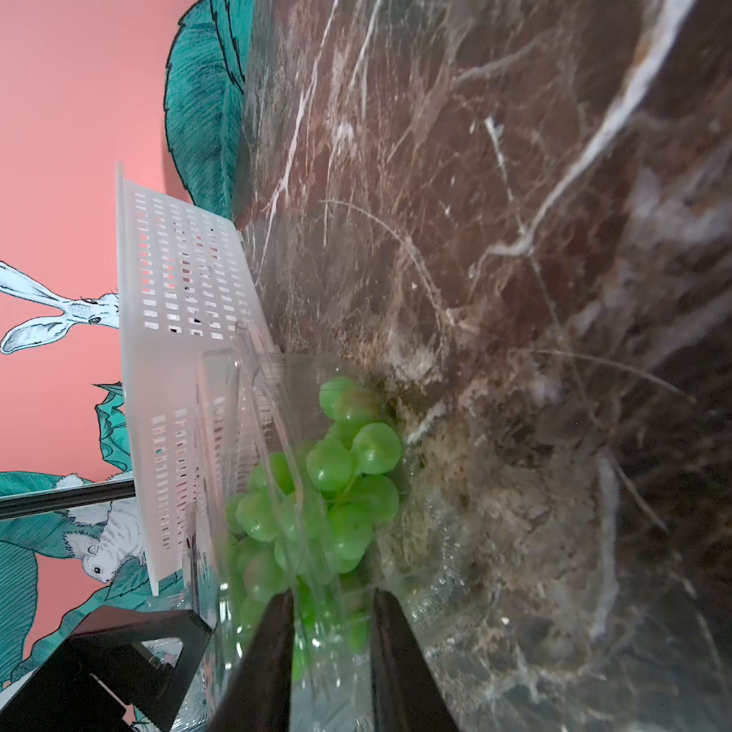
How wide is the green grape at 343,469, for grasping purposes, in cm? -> About 1.8cm.
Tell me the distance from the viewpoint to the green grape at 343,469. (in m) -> About 0.155m.
